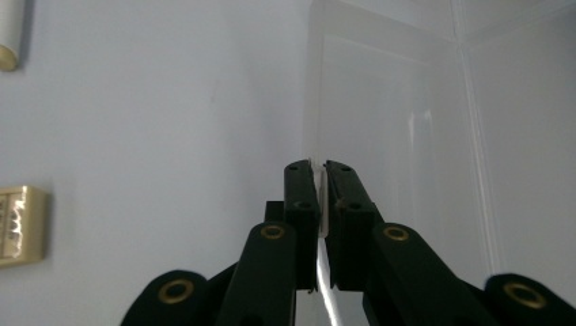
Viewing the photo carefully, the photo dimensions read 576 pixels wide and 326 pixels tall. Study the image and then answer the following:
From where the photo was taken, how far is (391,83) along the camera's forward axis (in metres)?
0.139

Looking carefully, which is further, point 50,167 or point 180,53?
point 180,53

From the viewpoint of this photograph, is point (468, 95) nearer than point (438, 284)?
No

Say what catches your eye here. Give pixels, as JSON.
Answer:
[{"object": "clear plastic case", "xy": [408, 136]}]

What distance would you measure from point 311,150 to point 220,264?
7.3cm

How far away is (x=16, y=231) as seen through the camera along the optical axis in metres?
0.121

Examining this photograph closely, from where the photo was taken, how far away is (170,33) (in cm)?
18.4

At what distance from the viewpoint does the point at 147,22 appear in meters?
0.184

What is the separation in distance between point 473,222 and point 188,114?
14.8cm

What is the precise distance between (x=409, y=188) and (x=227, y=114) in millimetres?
106

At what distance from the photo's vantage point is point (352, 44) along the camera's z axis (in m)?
0.143

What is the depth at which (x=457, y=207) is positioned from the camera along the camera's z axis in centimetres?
11.8

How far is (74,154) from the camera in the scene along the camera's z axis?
14.9 cm

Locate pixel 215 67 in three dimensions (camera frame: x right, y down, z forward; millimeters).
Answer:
(-44, -59, 181)

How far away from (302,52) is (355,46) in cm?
6.2

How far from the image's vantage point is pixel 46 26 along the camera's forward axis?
0.170 metres

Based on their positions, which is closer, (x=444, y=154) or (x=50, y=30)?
(x=444, y=154)

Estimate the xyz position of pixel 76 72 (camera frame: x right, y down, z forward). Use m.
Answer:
(-0.118, -0.050, 0.164)
